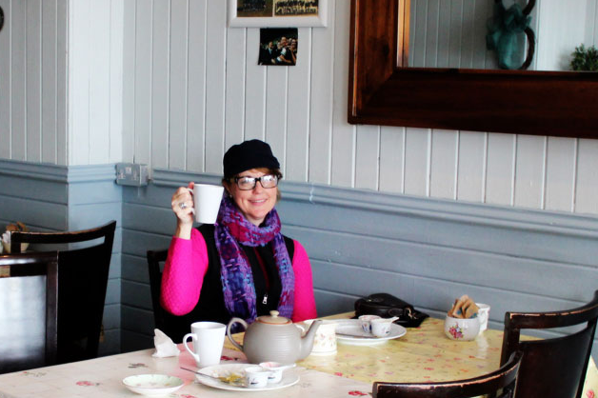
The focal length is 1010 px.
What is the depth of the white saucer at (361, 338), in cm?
277.3
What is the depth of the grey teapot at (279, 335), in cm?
237.7
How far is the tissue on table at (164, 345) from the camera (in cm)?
246.1
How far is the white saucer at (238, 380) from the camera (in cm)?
225.0
